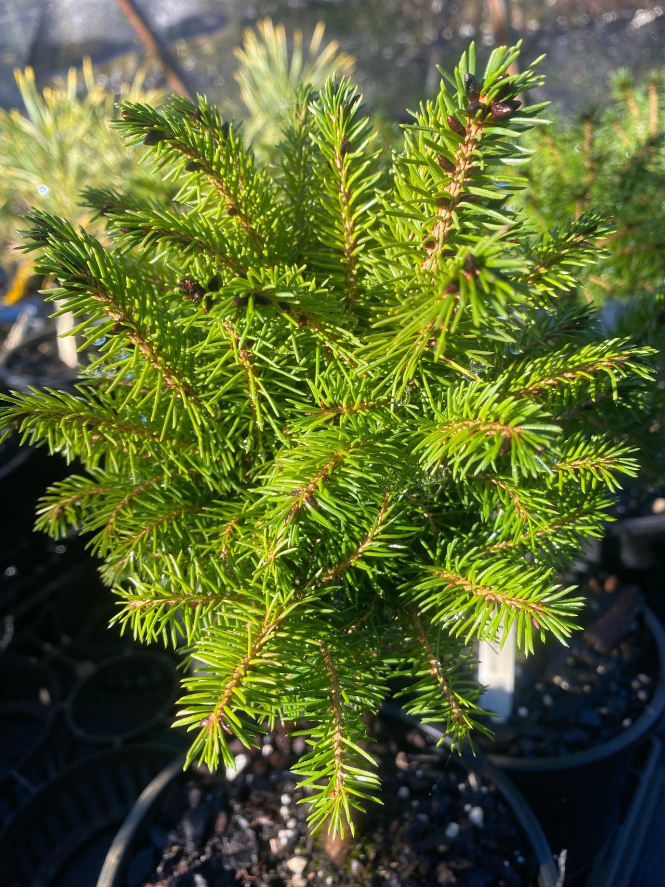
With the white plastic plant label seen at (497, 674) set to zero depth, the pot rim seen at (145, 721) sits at 140 mm.
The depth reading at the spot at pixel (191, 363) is 357 mm.
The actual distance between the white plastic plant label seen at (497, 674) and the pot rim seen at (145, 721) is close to 294 mm.
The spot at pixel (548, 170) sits 563 mm from the camera.
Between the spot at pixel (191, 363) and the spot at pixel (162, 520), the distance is 71 mm.
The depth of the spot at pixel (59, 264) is 324 mm.
